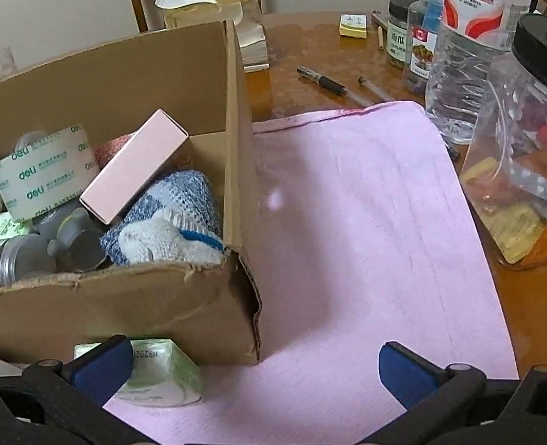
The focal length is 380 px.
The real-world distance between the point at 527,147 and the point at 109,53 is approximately 30cm.
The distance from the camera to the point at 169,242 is 15cm.
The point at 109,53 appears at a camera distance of 26cm.
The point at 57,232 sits 23cm from the camera.
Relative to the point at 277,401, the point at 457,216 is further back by 7cm.
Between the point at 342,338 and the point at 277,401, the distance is 5cm.
